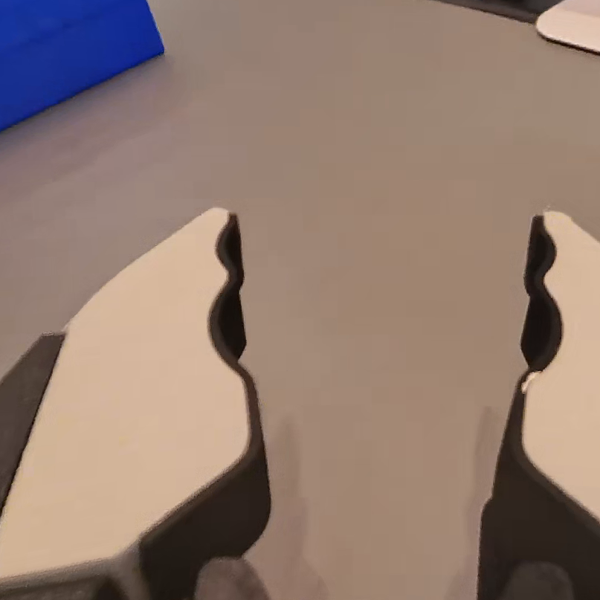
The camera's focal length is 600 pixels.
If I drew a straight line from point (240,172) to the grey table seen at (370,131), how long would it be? Looks like 8 cm.
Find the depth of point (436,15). 45 cm.
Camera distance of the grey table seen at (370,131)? It's roughly 36 cm from the lens.
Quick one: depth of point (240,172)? 37 cm or so.
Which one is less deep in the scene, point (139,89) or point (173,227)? The nearer one is point (173,227).
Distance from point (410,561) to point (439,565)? That's roughly 1 cm.
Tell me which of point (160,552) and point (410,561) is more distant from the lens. It's point (410,561).
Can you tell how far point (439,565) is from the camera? The camera is 19 cm from point (439,565).
